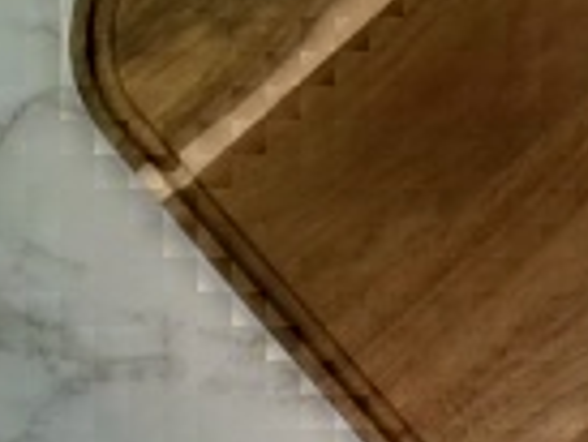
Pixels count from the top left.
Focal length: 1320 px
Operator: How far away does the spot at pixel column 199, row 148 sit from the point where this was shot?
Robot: About 0.487 meters from the camera.
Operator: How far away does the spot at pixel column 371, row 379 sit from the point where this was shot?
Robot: About 0.459 meters from the camera.
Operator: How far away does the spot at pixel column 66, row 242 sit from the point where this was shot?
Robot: About 0.508 meters from the camera.
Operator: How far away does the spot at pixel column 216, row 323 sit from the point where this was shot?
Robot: About 0.490 meters from the camera.
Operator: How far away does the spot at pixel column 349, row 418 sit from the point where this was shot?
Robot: About 0.459 meters from the camera.
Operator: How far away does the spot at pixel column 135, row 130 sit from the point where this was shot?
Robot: About 0.498 meters from the camera.
